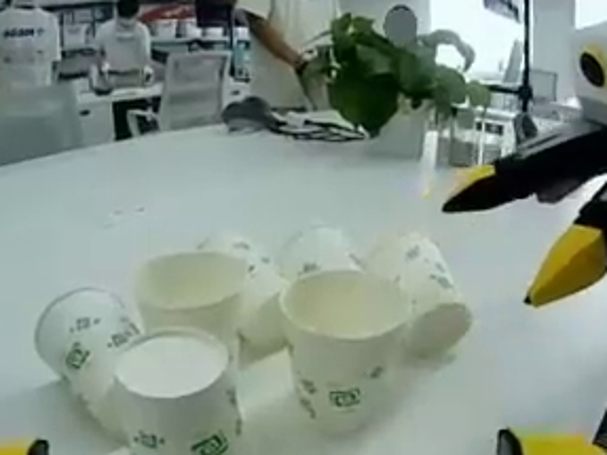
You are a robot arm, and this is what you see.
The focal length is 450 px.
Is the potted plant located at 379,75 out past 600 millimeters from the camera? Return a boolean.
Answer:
True
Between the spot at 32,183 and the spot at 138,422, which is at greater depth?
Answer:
spot at 32,183
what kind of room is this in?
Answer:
an office or lab workspace
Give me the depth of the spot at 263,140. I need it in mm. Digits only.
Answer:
1108
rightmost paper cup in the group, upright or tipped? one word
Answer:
tipped
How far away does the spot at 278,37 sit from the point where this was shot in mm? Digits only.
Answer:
1485
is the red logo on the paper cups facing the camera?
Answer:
the logo is green, not red
